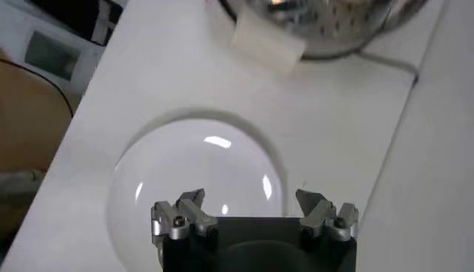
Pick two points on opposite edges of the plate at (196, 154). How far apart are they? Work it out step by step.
Actual size ≈ 29.8 cm
Opposite edges: (107, 222), (264, 151)
Apparent size = √((264 - 107)² + (222 - 151)²) = 172 px
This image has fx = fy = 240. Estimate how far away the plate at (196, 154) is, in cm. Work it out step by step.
Depth = focal length × actual size / apparent size = 240 × 29.8 / 172 = 41.6 cm
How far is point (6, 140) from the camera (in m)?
1.026
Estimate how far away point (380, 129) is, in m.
0.515
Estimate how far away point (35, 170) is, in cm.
104.6
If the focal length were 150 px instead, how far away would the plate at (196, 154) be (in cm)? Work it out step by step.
Depth = focal length × actual size / apparent size = 150 × 29.8 / 172 = 26.0 cm
